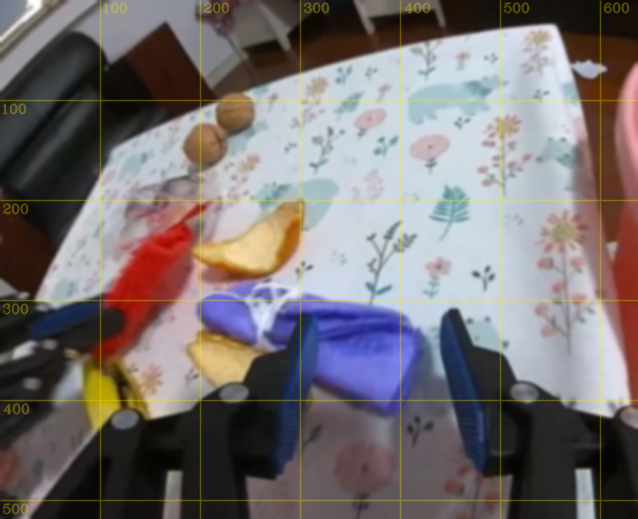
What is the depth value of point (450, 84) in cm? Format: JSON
{"estimate_cm": 22.1}
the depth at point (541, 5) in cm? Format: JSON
{"estimate_cm": 85.2}
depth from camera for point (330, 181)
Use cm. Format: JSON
{"estimate_cm": 22.5}
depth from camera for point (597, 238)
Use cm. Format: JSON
{"estimate_cm": 12.0}
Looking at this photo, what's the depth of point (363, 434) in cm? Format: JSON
{"estimate_cm": 13.5}
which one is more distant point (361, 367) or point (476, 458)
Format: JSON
{"estimate": "point (361, 367)"}
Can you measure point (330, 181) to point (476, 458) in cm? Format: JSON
{"estimate_cm": 18.3}
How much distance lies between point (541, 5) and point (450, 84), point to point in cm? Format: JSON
{"estimate_cm": 111.0}
